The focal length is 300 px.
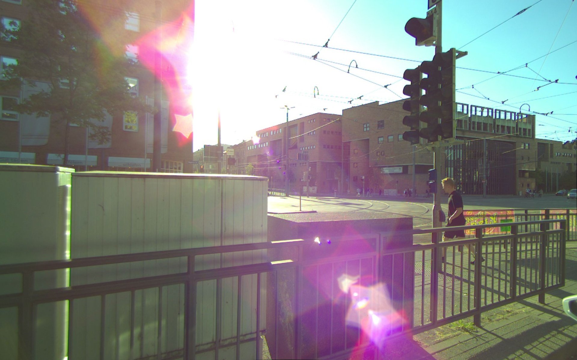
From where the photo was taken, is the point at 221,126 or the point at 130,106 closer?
the point at 130,106

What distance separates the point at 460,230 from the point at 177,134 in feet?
84.3

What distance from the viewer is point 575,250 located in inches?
276

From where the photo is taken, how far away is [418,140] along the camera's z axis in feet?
17.1

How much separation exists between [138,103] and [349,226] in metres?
10.5

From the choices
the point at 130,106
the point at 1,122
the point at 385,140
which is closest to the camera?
the point at 130,106

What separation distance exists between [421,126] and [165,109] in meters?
25.7

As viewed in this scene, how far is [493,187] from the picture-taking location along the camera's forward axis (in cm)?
6644

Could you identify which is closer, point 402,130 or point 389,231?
point 402,130

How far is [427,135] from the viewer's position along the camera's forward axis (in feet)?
16.4

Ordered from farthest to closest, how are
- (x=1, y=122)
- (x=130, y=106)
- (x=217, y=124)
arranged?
1. (x=217, y=124)
2. (x=1, y=122)
3. (x=130, y=106)

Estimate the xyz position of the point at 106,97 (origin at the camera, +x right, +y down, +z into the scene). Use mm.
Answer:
(-7498, -3301, 12057)

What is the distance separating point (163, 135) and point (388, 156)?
54.7m

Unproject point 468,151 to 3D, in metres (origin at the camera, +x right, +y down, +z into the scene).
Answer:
(38.87, -6.43, 64.83)

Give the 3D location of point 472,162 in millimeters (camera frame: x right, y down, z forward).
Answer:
(40008, -4156, 65187)

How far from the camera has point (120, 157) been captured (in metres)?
24.8

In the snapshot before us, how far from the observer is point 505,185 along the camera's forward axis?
69.1 metres

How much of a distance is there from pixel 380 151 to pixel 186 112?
183 feet

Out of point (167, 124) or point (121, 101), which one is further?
point (167, 124)

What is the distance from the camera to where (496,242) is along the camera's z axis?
26.5 feet

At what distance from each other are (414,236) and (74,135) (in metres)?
25.7

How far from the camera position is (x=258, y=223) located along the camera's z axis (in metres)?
12.2

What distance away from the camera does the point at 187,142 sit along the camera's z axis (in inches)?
1081
